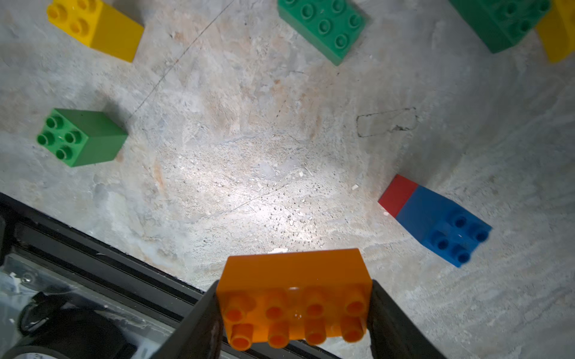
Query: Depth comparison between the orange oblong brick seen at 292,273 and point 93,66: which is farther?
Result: In terms of distance to the camera, between the orange oblong brick seen at 292,273 and point 93,66 the larger belongs to point 93,66.
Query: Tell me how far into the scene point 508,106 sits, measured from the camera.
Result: Judging by eye, point 508,106 is 7.1 in from the camera.
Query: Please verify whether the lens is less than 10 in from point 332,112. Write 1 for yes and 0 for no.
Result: 1
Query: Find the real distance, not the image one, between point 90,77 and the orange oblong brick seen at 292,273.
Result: Straight-line distance, point 90,77 to the orange oblong brick seen at 292,273: 9.7 in.
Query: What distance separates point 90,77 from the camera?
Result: From the viewpoint of this photo, point 90,77 is 7.3 in away.
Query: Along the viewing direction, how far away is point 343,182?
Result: The distance from the camera to point 343,182 comes out to 7.9 in.
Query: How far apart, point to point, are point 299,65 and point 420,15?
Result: Point 299,65 and point 420,15 are 4.2 in apart.
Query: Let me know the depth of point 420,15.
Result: Point 420,15 has a depth from the camera of 6.6 in.
